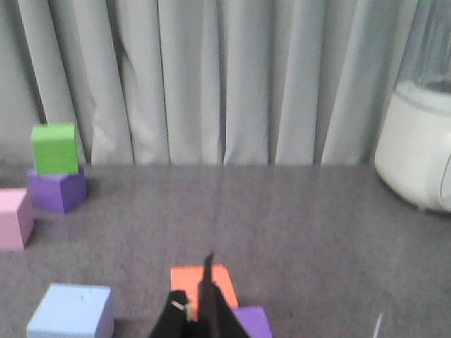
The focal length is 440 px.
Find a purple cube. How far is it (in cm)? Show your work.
Location: (59, 192)
Edges: (56, 174), (59, 212)
Size in pixels = √((59 - 56)² + (212 - 174)²) = 38 px
True size ≈ 6.0 cm
Depth = focal length · true size / size in pixels = 440 · 6.0 / 38 = 69.5 cm
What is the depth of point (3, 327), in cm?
46.0
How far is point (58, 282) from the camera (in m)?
0.525
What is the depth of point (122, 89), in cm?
78.6
